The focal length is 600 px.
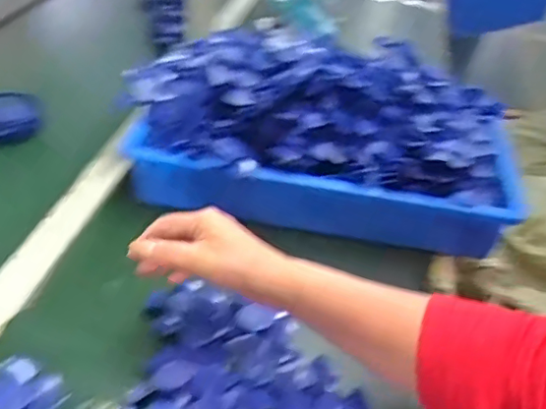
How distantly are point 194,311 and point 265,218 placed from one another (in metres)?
0.154

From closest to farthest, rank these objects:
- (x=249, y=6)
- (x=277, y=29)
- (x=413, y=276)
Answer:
(x=413, y=276)
(x=277, y=29)
(x=249, y=6)

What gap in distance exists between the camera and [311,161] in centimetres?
62.5

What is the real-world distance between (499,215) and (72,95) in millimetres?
808

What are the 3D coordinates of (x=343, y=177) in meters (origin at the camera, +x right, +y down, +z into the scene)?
(0.074, -0.028, 0.621)

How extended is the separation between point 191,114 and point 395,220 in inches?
9.81

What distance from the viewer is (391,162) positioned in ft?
2.016

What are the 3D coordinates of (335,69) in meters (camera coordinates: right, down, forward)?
(0.068, -0.146, 0.645)

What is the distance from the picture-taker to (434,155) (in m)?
0.602

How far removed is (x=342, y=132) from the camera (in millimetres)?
624

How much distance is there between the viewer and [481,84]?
2.300m

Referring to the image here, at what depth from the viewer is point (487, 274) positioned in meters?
0.823

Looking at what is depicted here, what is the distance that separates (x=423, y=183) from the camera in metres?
0.610

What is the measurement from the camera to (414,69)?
2.330ft

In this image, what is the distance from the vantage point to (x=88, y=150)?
3.412 feet

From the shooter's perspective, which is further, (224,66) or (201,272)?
(224,66)

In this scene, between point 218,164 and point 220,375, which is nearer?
point 220,375

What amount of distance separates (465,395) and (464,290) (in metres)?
0.421

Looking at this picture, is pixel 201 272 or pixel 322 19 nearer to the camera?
pixel 201 272

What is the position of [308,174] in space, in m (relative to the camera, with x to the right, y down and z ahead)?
(0.037, -0.031, 0.622)

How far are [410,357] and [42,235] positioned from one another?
0.394 metres

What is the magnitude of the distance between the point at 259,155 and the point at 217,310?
0.547 feet

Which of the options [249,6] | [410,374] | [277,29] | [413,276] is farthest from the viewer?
[249,6]
